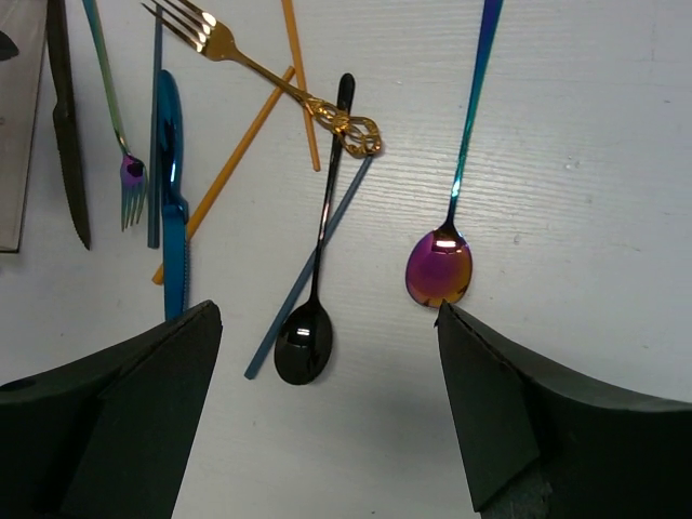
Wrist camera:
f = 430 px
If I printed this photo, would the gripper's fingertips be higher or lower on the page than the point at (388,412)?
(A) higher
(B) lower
(A) higher
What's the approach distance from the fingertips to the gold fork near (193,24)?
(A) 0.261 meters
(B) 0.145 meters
(A) 0.261 meters
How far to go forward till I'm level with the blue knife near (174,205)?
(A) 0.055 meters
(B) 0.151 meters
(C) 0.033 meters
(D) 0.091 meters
(B) 0.151 meters
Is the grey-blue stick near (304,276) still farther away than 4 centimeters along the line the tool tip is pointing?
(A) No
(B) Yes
(B) Yes
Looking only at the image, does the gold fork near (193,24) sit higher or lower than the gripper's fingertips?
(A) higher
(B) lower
(A) higher
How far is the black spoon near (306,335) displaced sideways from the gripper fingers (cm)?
Left 2.0 centimeters.
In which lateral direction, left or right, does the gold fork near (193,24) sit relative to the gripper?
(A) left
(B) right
(A) left
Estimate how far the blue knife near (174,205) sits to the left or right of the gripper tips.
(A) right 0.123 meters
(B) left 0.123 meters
(B) left 0.123 meters
